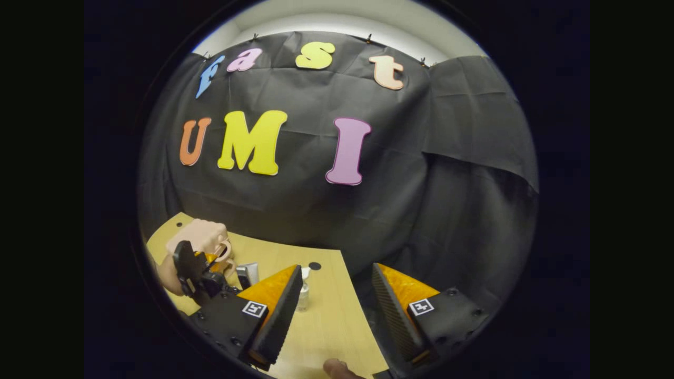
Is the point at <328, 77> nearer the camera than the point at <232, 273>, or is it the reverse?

The point at <232, 273>, by the look of it.

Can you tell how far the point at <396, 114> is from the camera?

0.685 m or so.

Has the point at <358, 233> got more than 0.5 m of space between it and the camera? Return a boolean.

True

